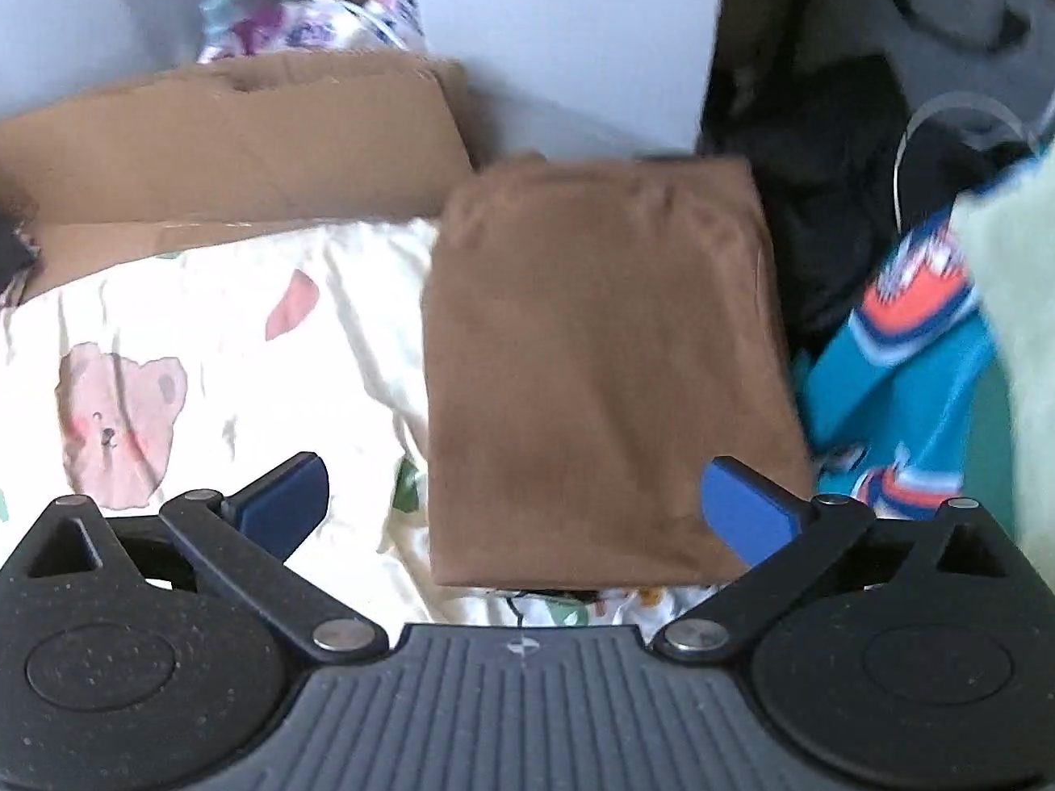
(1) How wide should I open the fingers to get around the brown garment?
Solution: ~10.7 in.
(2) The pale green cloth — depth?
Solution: ~7.3 in.
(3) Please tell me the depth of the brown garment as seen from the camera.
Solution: ~17.7 in.
